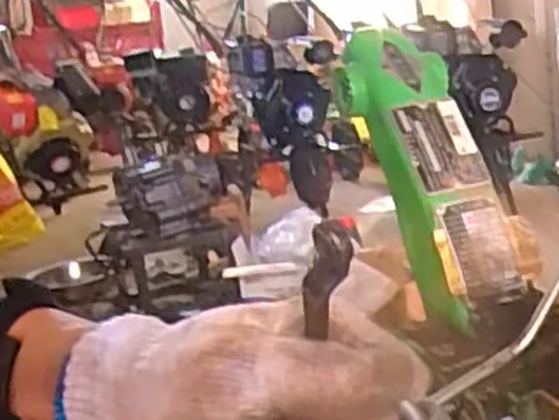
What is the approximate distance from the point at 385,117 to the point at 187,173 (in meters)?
1.834

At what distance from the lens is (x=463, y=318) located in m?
0.656

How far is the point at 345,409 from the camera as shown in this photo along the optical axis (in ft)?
1.035

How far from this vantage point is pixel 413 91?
0.745 m

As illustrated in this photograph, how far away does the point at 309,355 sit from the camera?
1.056 ft

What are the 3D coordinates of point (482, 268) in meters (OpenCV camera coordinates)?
(0.158, 0.046, 0.667)

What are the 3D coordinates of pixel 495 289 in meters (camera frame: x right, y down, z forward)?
(0.166, 0.062, 0.660)

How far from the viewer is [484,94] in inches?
113.22

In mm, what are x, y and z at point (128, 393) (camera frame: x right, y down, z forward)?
(-56, 71, 358)

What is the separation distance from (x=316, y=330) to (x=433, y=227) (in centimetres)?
36.7

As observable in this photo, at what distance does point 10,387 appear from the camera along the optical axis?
40.0cm

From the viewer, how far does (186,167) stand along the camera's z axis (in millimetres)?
2522

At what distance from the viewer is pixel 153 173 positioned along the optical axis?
2520 mm

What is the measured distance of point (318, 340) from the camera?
33.0 centimetres
